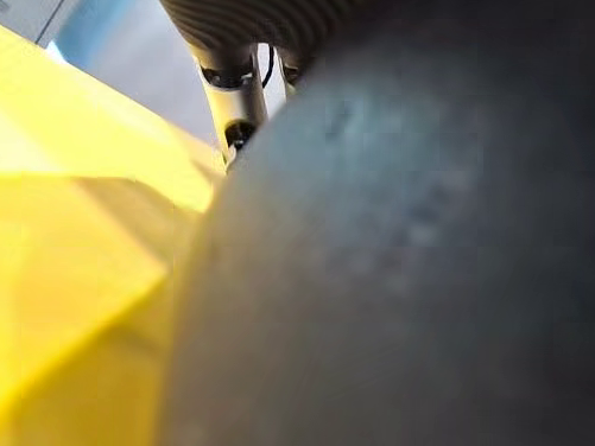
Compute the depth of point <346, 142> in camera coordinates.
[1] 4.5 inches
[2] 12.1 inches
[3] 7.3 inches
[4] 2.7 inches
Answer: 4
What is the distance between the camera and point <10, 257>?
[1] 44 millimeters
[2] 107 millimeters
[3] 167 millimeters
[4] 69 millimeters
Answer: 2
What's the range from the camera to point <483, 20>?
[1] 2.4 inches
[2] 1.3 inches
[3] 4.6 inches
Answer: 1
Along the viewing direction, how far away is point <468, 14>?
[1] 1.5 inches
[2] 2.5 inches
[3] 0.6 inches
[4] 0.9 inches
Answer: 2
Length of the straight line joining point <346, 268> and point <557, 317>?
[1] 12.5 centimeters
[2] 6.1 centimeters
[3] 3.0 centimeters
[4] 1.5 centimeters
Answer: 3
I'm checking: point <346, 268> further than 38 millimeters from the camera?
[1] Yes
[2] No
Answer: 1
